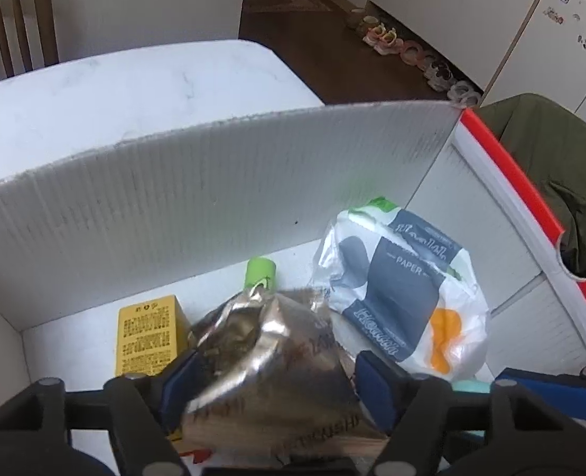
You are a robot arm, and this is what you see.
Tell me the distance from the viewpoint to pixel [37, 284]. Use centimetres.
16.6 cm.
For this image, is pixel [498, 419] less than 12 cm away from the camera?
Yes.
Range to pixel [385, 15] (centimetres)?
210.1 cm.
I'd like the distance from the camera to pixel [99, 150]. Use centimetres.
13.5 cm.
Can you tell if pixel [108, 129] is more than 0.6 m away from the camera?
No.
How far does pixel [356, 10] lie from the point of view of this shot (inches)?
83.6 in.
